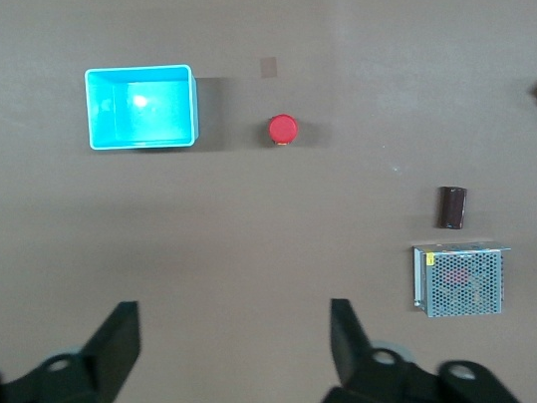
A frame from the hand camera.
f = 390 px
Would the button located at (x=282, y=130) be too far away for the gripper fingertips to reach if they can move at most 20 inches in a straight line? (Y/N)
N
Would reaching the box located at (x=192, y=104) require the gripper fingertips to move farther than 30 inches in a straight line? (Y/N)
N
